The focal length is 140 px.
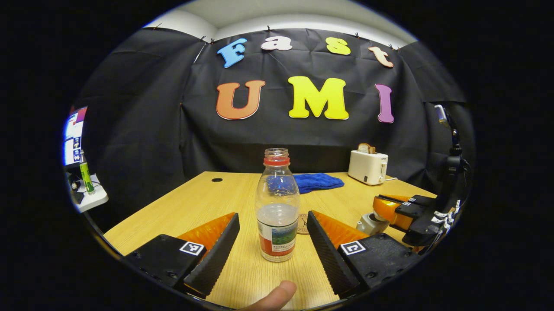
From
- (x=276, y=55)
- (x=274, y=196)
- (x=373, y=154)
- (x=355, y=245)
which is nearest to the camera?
(x=355, y=245)

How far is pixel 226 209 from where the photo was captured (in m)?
0.351

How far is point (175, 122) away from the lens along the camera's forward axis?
24.07 inches

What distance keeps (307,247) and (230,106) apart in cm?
76.3

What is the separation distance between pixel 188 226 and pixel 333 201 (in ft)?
1.445

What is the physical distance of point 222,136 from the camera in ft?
2.232

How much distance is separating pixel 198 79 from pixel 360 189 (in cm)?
113.9

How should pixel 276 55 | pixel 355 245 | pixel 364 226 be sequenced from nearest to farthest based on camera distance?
pixel 355 245, pixel 364 226, pixel 276 55

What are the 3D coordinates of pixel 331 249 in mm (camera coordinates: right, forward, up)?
(39, 70, -75)

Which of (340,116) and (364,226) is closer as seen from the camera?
(364,226)

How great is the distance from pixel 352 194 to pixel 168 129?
3.162 ft

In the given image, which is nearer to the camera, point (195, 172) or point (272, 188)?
point (272, 188)

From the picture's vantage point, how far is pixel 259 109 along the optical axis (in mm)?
676

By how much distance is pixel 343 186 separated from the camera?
0.529 metres

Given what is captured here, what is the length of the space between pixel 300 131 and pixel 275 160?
569 mm

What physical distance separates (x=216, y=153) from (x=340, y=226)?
2.372ft

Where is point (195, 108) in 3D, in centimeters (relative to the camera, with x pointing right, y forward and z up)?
(-47.2, 65.7, 32.6)

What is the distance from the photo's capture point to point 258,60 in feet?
2.152

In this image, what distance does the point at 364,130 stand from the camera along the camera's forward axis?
2.166ft

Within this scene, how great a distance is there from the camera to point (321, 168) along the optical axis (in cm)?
73.3

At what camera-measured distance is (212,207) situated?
13.71 inches

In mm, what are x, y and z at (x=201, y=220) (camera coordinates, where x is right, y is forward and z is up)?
(-189, 273, -184)
